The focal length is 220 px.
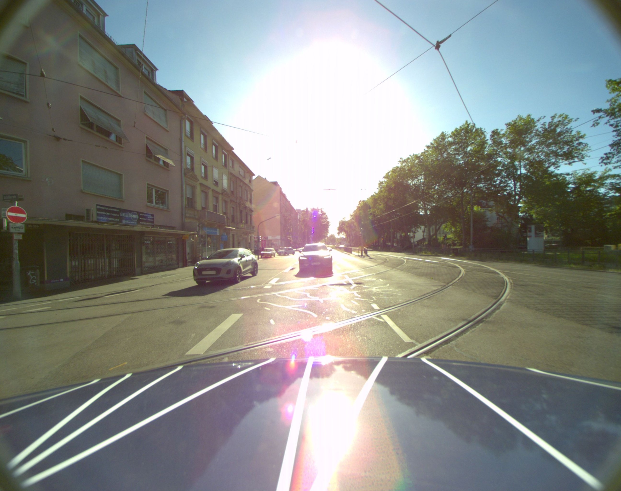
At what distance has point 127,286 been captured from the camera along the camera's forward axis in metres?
10.8

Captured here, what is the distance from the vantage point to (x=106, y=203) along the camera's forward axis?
38.7 feet

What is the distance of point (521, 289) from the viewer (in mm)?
6880

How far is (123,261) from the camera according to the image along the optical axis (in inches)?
512

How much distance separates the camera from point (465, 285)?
7.78 meters

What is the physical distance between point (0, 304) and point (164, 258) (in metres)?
8.57

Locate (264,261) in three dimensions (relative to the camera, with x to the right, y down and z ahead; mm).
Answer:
(-5587, 1620, 25924)

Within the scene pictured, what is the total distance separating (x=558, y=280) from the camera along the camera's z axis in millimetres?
8581

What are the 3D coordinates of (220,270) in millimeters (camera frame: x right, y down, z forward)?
(-3585, 869, 8520)

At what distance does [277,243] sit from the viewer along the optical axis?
6423cm

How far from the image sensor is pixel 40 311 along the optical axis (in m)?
6.29

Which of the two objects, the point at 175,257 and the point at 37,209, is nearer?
the point at 37,209

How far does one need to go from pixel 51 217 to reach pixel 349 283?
13.1 m

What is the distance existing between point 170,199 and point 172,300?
42.8 ft

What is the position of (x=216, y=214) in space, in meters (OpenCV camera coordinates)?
(-10.04, -3.49, 22.95)

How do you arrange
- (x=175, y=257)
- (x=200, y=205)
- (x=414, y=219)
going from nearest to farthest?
1. (x=175, y=257)
2. (x=200, y=205)
3. (x=414, y=219)

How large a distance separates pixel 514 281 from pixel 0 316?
645 inches

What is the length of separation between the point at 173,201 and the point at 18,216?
995 cm

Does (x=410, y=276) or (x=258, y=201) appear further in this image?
(x=258, y=201)

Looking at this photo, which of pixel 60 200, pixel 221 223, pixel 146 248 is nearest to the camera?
pixel 60 200

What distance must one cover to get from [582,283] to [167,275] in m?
20.0

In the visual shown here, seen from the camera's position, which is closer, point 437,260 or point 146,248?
point 146,248

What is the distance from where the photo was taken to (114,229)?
1098 centimetres
